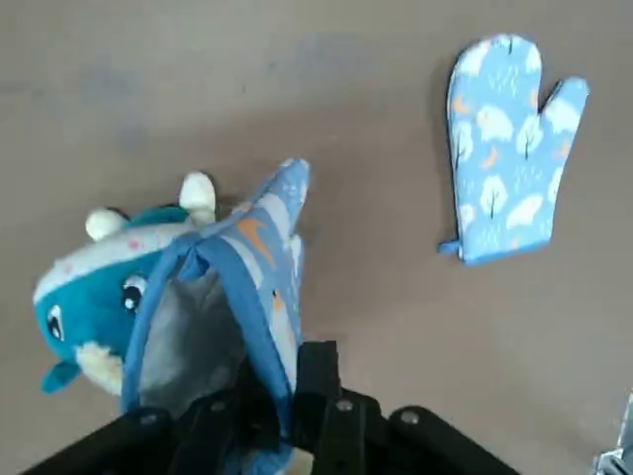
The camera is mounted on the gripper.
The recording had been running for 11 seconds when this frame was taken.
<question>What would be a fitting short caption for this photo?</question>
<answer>Gripper with plush toy and patterned mitt</answer>
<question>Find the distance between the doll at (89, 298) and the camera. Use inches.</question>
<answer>10.0in</answer>
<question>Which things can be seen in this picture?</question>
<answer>Teal plush toy, blue oven mitt, blue patterned fabric item with grey lining, black gripper, silvery object at the edge</answer>
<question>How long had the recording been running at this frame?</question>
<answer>11 seconds</answer>
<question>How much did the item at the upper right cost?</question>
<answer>Can't tell from the photo</answer>
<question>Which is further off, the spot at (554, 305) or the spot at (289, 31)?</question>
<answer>The spot at (554, 305)</answer>
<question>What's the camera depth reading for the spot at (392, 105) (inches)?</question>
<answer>16.2in</answer>
